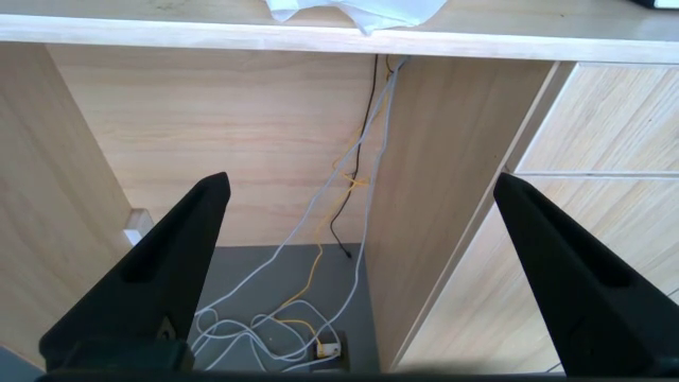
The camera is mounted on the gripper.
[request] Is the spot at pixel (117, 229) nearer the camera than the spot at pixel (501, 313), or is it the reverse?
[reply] the spot at pixel (501, 313)
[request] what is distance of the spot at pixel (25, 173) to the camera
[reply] I'd say 25.7 in.
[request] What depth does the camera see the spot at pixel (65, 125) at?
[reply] 29.4 in or so.
